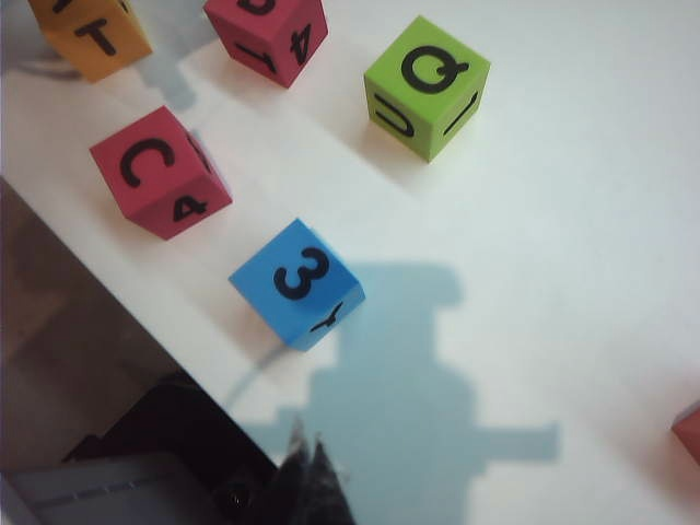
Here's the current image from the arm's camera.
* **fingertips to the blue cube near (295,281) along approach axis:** 0.153 m
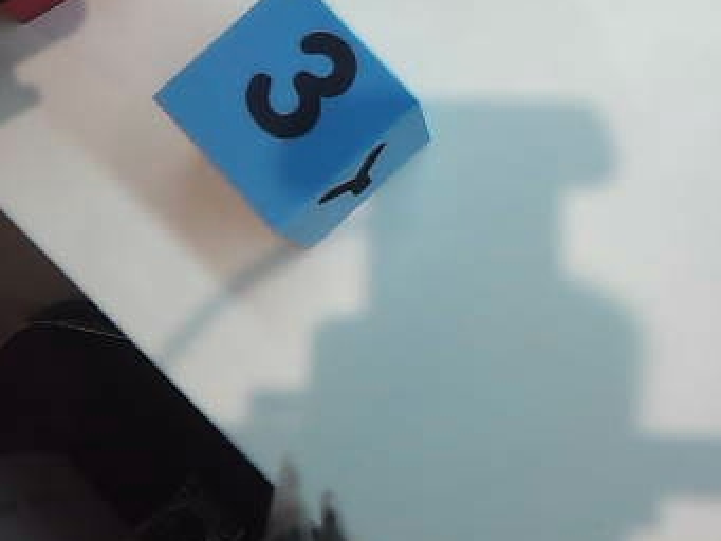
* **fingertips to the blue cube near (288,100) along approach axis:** 0.158 m
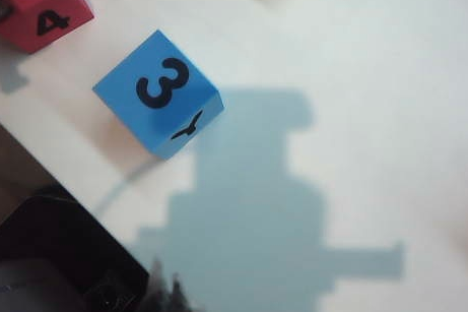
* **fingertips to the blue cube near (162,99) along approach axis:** 0.155 m
